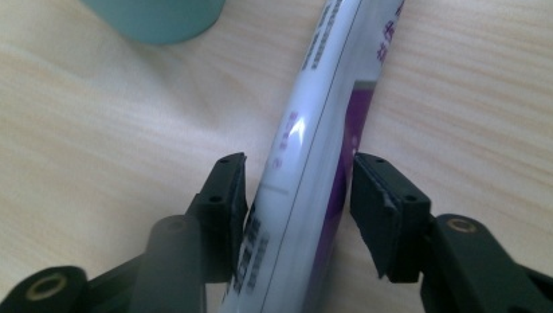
depth of pixel 93,110 ... 13.8 cm
sensor-to-pixel 163,195 distance ... 12.6 cm
spatial distance pixel 486,66 to pixel 118,22 ... 16.4 cm
more distant of pixel 118,22 / pixel 317,113 ... pixel 118,22
pixel 486,66 depth ... 13.1 cm
pixel 124,250 range from camera ... 12.2 cm
camera depth of pixel 532,195 ... 11.8 cm
